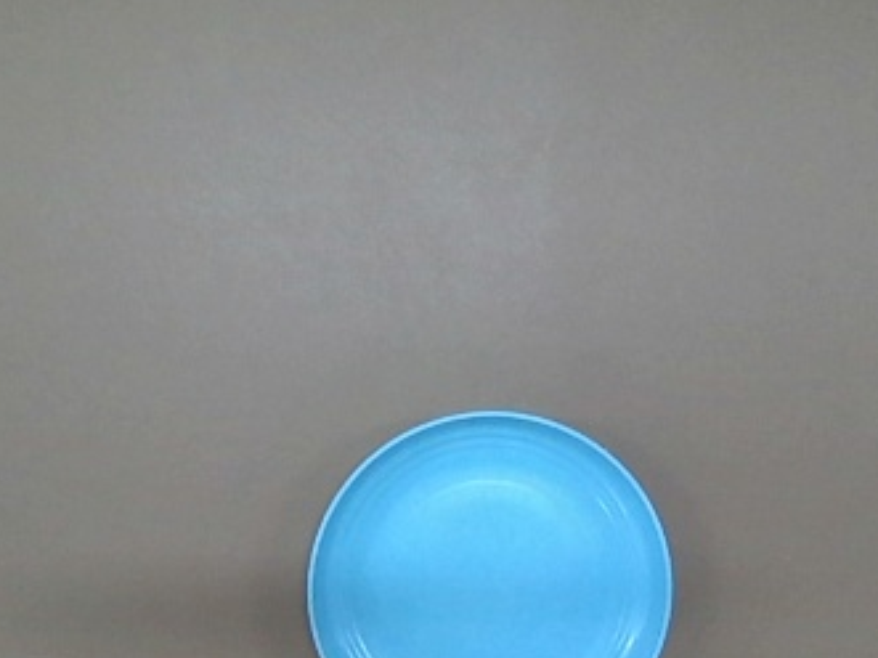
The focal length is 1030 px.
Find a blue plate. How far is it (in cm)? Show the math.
Position in the image: (489, 566)
Opposite edges: (309, 590), (669, 590)
Span in the image = 669 - 309 = 360 px
Real span ≈ 19.6 cm
Distance = focal length · real span / span in the image = 1030 · 19.6 / 360 = 56.1 cm
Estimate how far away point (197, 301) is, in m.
0.56
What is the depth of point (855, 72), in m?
0.56
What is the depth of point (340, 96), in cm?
55.5
